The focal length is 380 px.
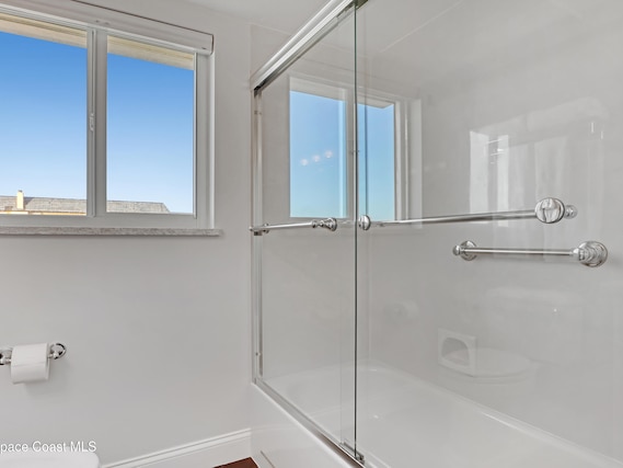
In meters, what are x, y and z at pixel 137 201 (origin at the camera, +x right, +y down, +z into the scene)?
(-0.83, -0.16, 1.79)

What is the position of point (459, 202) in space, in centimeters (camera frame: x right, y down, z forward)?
(61, -13, 162)

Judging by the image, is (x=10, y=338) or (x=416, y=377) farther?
(x=416, y=377)

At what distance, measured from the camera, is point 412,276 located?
180cm

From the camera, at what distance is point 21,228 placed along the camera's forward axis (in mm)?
1462

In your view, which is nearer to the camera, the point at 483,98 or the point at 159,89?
the point at 483,98

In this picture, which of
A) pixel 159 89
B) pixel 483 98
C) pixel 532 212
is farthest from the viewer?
pixel 159 89

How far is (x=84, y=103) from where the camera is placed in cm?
167

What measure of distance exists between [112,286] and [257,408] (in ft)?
2.97

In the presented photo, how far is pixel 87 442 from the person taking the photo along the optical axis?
1.60m

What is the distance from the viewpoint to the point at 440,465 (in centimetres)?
147

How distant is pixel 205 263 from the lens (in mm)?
1864

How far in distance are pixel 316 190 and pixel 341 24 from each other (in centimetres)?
66

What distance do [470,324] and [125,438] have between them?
1.58 meters

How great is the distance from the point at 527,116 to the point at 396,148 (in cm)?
51

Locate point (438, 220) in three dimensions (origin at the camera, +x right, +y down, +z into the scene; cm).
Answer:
(51, -5, 157)

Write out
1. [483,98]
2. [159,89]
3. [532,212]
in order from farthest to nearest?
[159,89], [483,98], [532,212]

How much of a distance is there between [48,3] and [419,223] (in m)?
1.81

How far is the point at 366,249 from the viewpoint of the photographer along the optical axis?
1648 millimetres

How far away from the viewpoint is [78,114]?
1.66m

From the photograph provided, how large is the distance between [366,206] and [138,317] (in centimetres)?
113

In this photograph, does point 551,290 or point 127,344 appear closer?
point 551,290

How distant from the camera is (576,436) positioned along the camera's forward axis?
4.28ft
